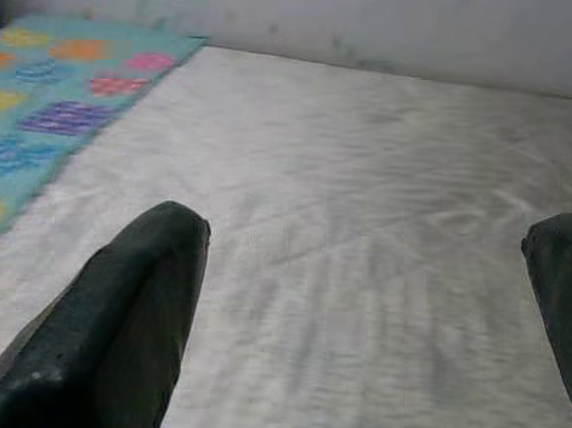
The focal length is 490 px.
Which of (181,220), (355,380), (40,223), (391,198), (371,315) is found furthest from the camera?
(391,198)

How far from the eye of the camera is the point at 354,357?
21.99 inches

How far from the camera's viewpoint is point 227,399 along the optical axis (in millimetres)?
510

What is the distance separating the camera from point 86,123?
0.974m

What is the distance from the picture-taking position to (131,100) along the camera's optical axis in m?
1.071

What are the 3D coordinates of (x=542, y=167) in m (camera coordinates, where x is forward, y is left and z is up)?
(0.949, -0.512, 0.092)

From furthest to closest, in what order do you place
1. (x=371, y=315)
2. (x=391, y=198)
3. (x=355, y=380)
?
(x=391, y=198) → (x=371, y=315) → (x=355, y=380)

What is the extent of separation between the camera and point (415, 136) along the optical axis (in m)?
1.026

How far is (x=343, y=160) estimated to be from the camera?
0.919 meters

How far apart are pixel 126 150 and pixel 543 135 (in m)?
0.882

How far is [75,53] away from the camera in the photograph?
1.244 m

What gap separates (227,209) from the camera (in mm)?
777

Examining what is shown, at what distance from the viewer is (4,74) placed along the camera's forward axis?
111.6 cm

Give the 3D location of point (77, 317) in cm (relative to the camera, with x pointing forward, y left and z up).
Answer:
(6.3, 2.5, -1.3)

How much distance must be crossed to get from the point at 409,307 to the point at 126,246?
1.934 feet

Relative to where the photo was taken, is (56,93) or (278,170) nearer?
(278,170)

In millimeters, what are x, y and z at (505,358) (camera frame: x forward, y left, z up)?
(567, -260, -171)

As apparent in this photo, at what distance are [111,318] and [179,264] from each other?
22mm

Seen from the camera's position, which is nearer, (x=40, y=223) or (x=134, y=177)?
(x=40, y=223)

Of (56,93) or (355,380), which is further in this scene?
(56,93)

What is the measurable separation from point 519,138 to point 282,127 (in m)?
0.520

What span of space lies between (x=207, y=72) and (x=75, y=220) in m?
0.620

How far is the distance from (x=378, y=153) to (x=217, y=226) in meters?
0.377
